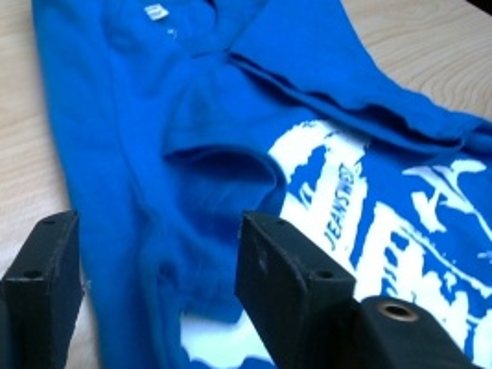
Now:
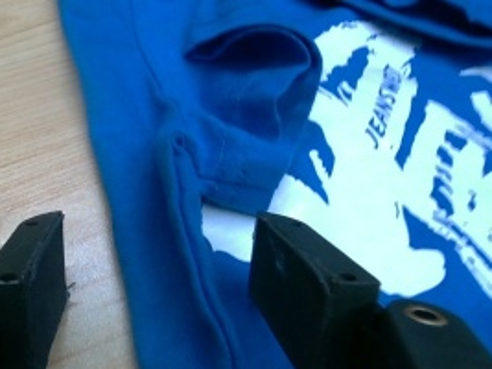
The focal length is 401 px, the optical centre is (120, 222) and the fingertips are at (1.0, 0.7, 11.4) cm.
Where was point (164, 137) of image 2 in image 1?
[148, 260]
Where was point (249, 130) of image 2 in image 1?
[223, 245]
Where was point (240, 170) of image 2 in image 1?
[215, 287]
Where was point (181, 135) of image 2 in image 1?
[163, 264]
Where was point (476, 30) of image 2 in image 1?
[414, 136]
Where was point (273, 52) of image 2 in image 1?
[243, 170]
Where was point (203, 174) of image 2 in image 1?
[182, 289]
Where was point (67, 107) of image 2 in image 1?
[53, 208]
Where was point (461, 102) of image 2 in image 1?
[403, 202]
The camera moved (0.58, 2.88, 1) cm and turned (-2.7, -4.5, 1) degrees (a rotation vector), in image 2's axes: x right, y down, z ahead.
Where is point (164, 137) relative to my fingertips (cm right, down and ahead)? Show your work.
In image 1: (148, 260)
Lens distortion: small
Corrected for the turn = (148, 260) rotated by (2.7, 4.5, -1) degrees = (180, 240)
Disparity in y = 240 − 137 = 103 px
Pixels from centre = 240 − 222 = 18 px
Depth = (focal length × move down − pixels from centre × move ahead) / disparity = (401 × 2.88 − 18 × 1) / 103 = (1154.88 − 18) / 103 = 1136.88 / 103 = 11.0 cm
Right of the camera = (x − centre x) × depth / focal length = (164 − 120) × 11.0 / 401 = 1.2 cm
Down from the camera = (y − centre y) × depth / focal length = (137 − 222) × 11.0 / 401 = -2.3 cm
From the fingertips = (right, down, depth) − fingertips = (1.2, -2.3, 11.0) − (1.0, 0.7, 11.4) = (0.2, -3.0, -0.4) cm
Between the fingers? no
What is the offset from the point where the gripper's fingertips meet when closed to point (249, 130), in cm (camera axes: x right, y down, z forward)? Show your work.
In image 1: (223, 245)
Lens distortion: small
Corrected for the turn = (223, 245) rotated by (2.7, 4.5, -1) degrees = (257, 224)
Disparity in y = 224 − 130 = 94 px
Pixels from centre = 224 − 222 = 2 px
Depth = (focal length × move down − pixels from centre × move ahead) / disparity = (401 × 2.88 − 2 × 1) / 94 = (1154.88 − 2) / 94 = 1152.88 / 94 = 12.3 cm
Right of the camera = (x − centre x) × depth / focal length = (249 − 120) × 12.3 / 401 = 4.0 cm
Down from the camera = (y − centre y) × depth / focal length = (130 − 222) × 12.3 / 401 = -2.8 cm
From the fingertips = (right, down, depth) − fingertips = (4.0, -2.8, 12.3) − (1.0, 0.7, 11.4) = (3.0, -3.5, 0.9) cm
Between the fingers? no
